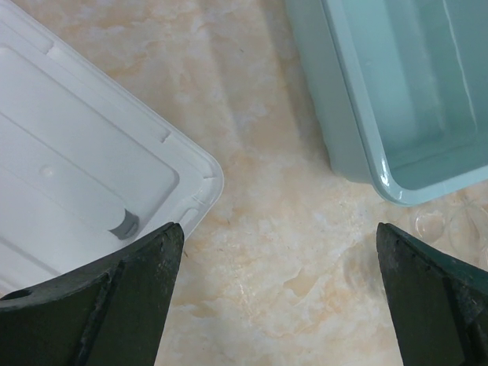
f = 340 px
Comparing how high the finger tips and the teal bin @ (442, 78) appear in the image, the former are lower.
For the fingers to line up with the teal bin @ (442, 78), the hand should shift 20 centimetres right.
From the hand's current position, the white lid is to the left.
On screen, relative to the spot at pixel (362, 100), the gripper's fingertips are lower.
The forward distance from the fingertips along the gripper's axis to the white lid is 15 centimetres.
